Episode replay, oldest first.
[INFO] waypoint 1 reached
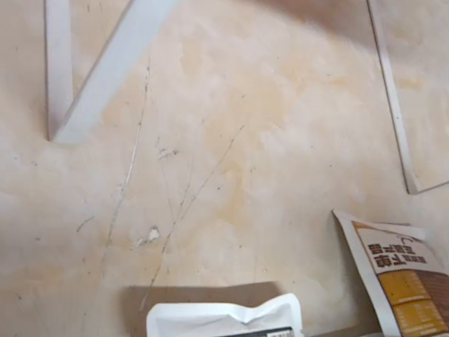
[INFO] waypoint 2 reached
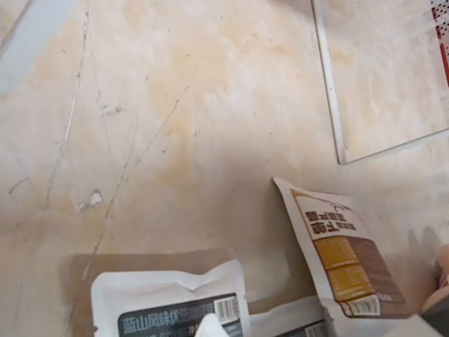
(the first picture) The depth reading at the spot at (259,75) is 29 cm.
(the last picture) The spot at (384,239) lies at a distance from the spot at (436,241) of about 14 cm.
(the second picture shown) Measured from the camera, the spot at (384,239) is 39 cm away.
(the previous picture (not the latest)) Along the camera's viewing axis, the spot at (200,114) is 25 cm out.
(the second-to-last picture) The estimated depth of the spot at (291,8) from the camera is 34 cm.
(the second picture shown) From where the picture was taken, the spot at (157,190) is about 21 cm away.
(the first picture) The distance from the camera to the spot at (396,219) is 33 cm.
